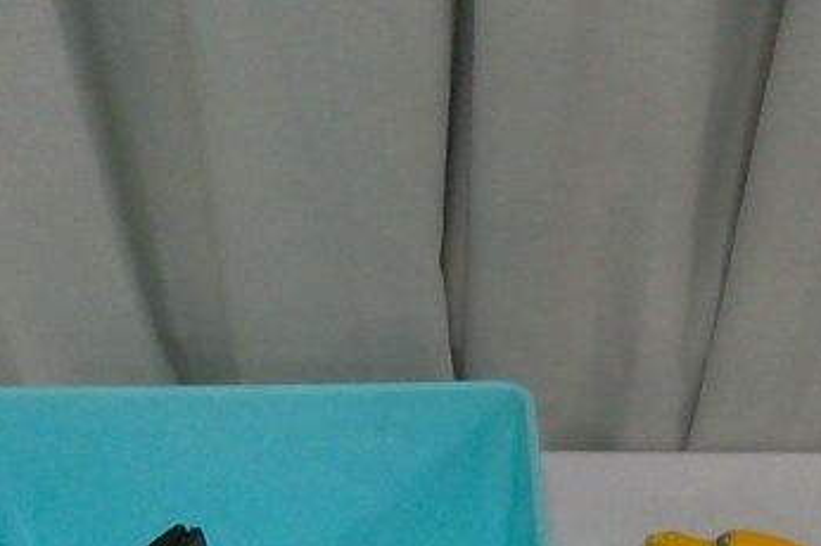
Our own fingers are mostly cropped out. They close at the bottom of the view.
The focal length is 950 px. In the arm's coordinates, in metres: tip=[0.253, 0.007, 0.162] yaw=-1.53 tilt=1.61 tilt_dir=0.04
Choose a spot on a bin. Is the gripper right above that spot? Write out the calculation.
Bin: at (527, 461)
Where the gripper would land: below the image
Error right in the image ≈ 0.008 m
Error up in the image ≈ 0.217 m
Image right, in the arm's axes = (cos(yaw), sin(yaw)) = (cos(-1.53), sin(-1.53)) = (0.041, -0.999)
Image up, in the arm's axes = (-sin(yaw), cos(yaw)) = (0.999, 0.041)
Move = error right * image right + error up * image up = 0.008 * (0.041, -0.999) + 0.217 * (0.999, 0.041) = (0.217, 0.001) m
New position = tip + move = (0.253, 0.007) + (0.217, 0.001) = (0.470, 0.008) m
Distance to move = sqrt(0.217^2 + 0.001^2) = 0.217 m
Lined up (within 0.02 m)? 0.217 >= 0.02, so no
